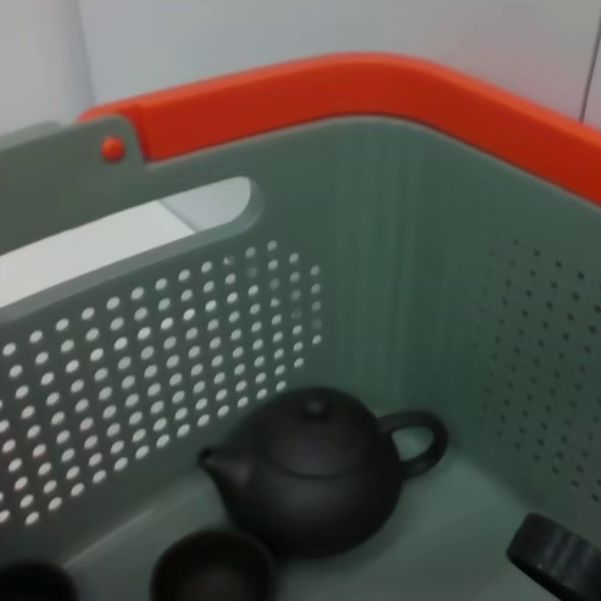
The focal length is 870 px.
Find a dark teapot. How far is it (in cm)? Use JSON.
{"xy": [309, 472], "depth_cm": 36.0}
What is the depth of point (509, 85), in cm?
34.5
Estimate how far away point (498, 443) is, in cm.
40.7
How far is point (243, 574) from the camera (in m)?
0.37
